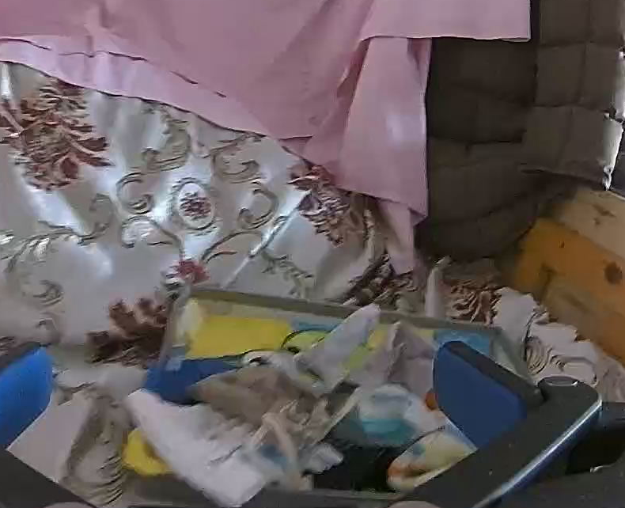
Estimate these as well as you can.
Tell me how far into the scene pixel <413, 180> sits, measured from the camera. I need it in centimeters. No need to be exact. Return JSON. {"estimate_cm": 83}
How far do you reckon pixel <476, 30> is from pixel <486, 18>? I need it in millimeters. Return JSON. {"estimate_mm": 24}
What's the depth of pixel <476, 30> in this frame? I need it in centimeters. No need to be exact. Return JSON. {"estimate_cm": 79}
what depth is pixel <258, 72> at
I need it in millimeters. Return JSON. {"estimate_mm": 1020}
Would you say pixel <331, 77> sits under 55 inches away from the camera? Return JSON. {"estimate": true}
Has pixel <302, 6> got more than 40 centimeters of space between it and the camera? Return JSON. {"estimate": true}
